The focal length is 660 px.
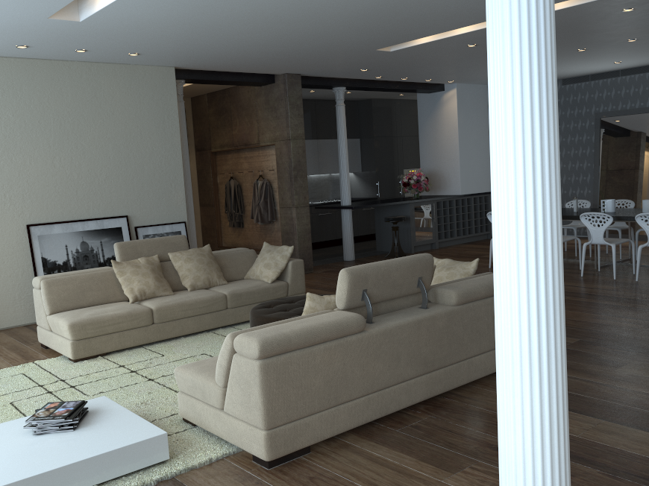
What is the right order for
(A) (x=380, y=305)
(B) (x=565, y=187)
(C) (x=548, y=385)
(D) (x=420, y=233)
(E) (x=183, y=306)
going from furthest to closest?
1. (B) (x=565, y=187)
2. (D) (x=420, y=233)
3. (E) (x=183, y=306)
4. (A) (x=380, y=305)
5. (C) (x=548, y=385)

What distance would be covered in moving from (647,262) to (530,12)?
8678mm

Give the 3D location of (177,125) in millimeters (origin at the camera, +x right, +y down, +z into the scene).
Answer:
(-1919, -1531, 8642)

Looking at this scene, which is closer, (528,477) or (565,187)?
(528,477)

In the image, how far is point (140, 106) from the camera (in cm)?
832

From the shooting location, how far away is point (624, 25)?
7574 millimetres

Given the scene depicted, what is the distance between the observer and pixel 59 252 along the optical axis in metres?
7.70

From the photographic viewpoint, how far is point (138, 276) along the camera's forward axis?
6.51 metres

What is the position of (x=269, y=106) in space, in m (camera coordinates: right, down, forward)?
(-0.84, -2.09, 10.10)

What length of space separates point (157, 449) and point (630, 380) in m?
3.10

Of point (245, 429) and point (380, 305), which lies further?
point (380, 305)

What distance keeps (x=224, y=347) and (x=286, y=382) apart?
408 mm

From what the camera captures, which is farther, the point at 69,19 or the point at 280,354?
the point at 69,19

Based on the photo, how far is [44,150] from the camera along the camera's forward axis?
7.62 m

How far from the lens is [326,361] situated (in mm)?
3669

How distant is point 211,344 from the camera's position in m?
6.12

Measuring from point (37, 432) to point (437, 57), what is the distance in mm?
7221

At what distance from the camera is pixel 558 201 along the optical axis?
63.2 inches

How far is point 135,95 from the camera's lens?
8.26m

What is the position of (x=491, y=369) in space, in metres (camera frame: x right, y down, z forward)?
(1.18, 0.89, 4.63)

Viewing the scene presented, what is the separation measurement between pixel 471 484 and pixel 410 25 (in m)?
5.08

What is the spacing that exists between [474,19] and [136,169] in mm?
4407

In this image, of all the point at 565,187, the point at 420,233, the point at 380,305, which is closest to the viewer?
the point at 380,305
